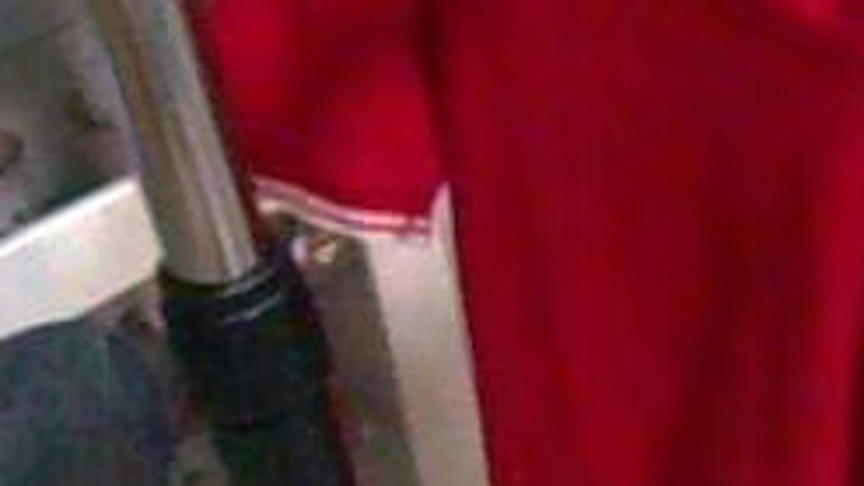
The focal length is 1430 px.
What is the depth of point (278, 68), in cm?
47.6
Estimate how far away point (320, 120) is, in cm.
48.7
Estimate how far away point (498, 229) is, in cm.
51.9
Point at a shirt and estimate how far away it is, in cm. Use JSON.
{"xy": [753, 155], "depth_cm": 44.5}
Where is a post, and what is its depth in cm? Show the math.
Position in the image: (197, 225)
Edge pixels: (164, 306), (290, 265)
Size in the image = sqrt((290 - 164)**2 + (306 - 265)**2) = 133 px
True size ~ 2.6 cm
Distance from the camera = focal length * true size / size in the image = 1430 * 2.6 / 133 = 28.0 cm
